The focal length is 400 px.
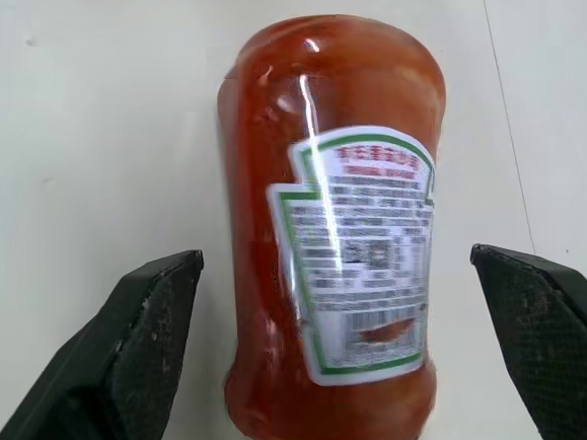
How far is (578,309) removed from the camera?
65 mm

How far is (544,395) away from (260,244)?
0.206ft

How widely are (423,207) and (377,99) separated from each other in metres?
0.028

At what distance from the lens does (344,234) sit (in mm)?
87

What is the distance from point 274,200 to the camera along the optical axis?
8.9 centimetres

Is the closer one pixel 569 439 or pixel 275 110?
pixel 569 439

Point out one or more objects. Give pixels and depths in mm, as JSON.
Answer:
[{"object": "bottle", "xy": [328, 234], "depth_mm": 87}]

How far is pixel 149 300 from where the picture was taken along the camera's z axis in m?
0.070

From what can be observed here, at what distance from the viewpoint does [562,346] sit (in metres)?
0.068

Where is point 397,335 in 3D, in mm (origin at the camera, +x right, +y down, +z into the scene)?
(25, 27, 94)

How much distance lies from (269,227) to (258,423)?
0.045 meters

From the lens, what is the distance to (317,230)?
8.6 centimetres

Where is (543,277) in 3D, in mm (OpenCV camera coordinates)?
(46, 11, 73)

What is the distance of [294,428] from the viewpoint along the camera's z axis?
0.088 m

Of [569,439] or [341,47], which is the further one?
[341,47]

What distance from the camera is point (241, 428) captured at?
94 millimetres

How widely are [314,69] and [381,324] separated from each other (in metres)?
0.060
